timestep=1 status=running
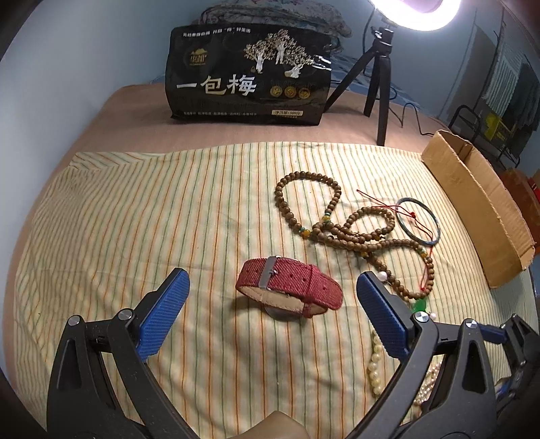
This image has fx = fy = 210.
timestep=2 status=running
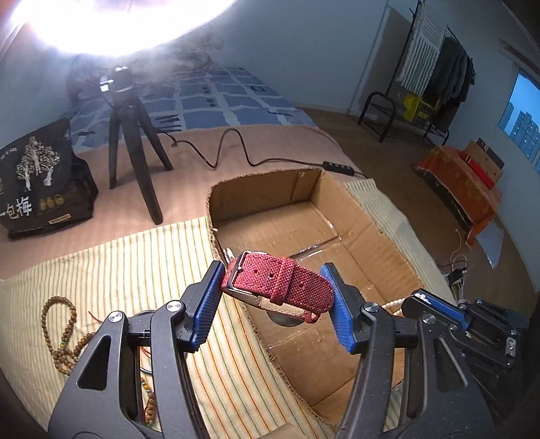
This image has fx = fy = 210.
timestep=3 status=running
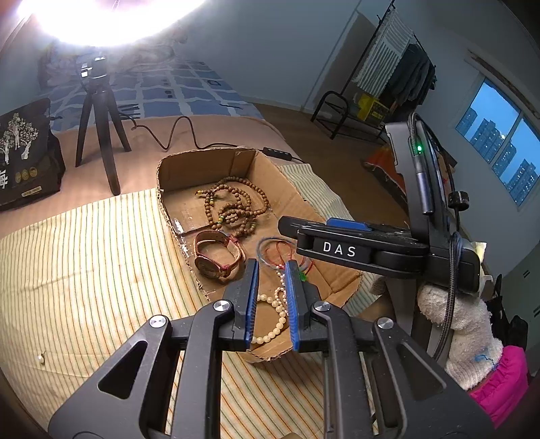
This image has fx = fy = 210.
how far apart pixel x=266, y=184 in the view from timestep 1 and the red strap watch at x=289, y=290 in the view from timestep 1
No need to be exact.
127 millimetres
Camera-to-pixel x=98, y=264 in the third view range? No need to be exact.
173 millimetres
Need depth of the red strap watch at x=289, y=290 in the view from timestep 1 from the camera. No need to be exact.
97 millimetres
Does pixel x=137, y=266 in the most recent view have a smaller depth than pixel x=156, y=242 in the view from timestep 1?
no
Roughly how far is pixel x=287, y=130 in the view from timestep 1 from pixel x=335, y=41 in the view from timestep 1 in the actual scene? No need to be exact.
911 millimetres
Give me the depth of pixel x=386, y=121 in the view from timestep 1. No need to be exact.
276 millimetres
